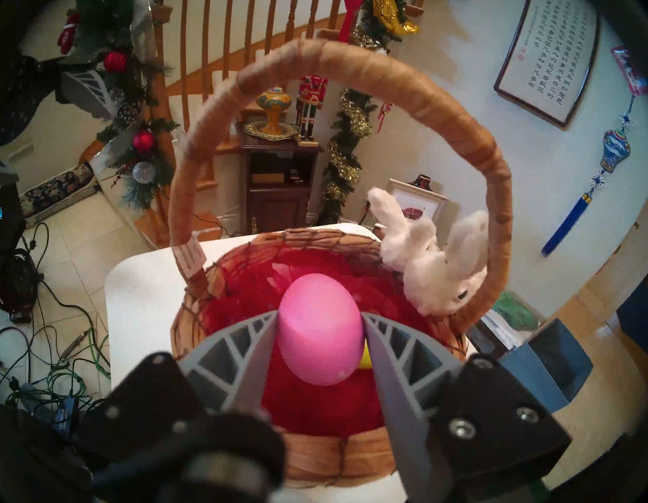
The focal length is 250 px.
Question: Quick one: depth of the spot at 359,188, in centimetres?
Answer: 142.7 centimetres

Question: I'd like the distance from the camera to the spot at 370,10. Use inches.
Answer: 29.2 inches

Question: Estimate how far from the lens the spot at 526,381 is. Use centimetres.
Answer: 91.2 centimetres

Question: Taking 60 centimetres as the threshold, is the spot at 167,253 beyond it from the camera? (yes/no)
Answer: No

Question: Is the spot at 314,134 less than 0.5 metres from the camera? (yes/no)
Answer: No

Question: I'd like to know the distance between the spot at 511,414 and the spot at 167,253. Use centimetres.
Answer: 42.8 centimetres

